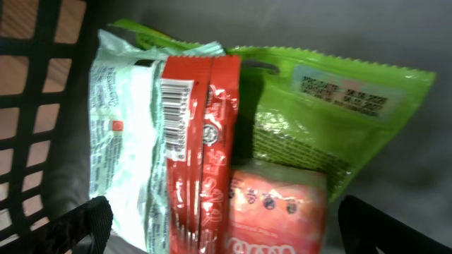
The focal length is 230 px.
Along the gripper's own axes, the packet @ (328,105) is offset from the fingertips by 4.8 centimetres right, 3.5 centimetres up and 3.0 centimetres forward.
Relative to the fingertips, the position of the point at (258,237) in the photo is lower.
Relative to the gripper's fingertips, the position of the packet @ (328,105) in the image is higher.
